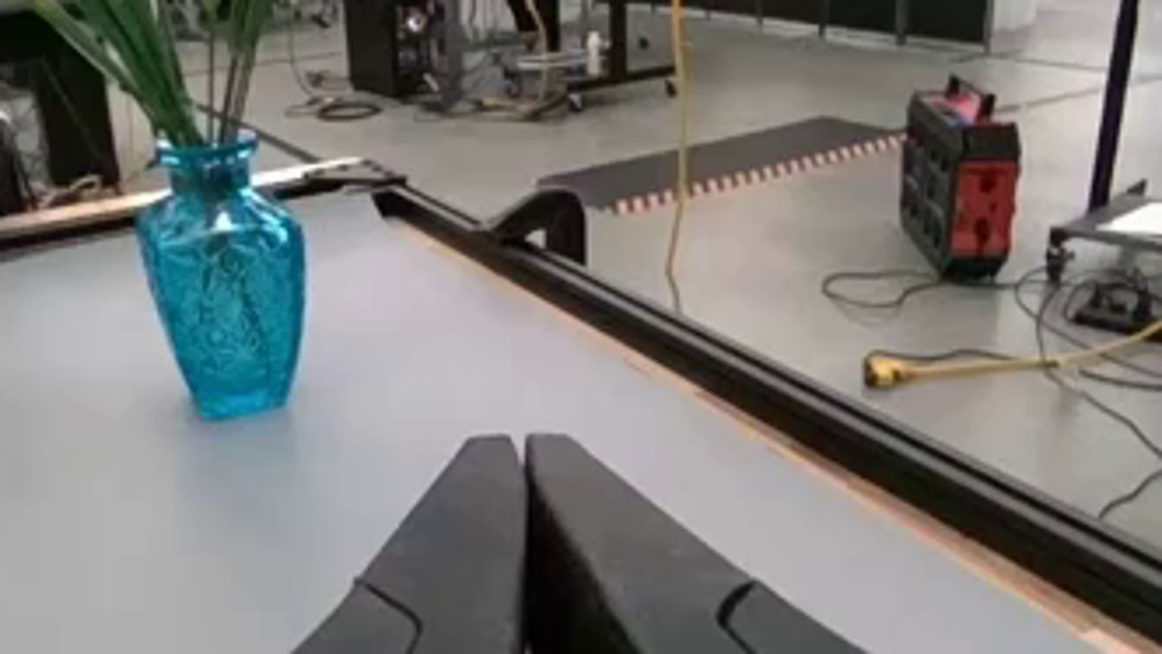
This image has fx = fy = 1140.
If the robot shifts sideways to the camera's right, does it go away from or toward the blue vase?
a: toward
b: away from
b
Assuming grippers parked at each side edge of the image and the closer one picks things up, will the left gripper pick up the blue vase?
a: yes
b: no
a
